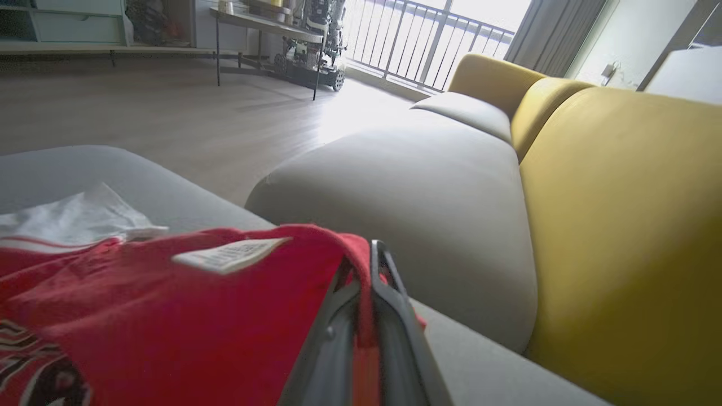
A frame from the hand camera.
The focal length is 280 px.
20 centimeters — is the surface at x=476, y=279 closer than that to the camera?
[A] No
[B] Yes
A
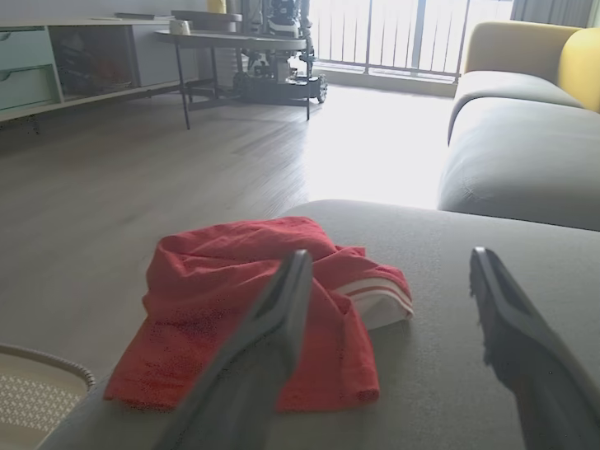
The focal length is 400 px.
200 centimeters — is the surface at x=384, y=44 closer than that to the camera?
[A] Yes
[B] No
B
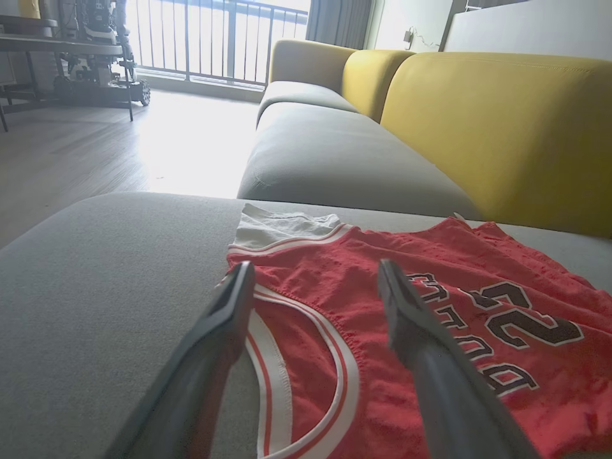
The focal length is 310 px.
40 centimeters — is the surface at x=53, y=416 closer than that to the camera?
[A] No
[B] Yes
B
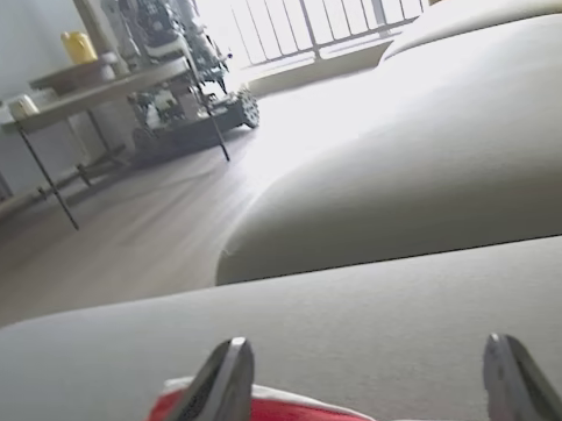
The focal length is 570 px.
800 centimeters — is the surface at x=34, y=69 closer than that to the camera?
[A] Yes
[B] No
A
